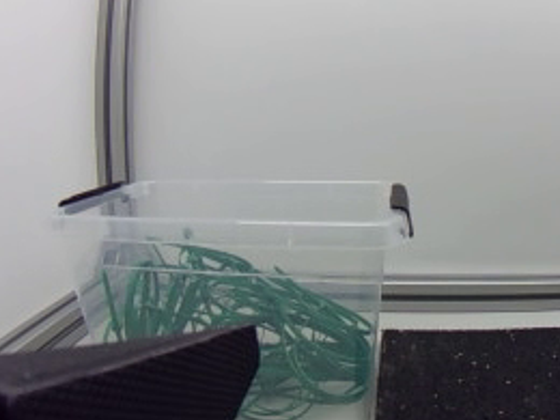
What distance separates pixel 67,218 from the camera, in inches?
14.0 in
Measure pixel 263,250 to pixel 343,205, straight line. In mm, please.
176 mm
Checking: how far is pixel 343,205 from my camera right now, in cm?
47.2 cm
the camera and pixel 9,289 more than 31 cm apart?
yes
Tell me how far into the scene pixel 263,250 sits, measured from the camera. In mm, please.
314 mm
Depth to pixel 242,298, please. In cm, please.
33.3 cm
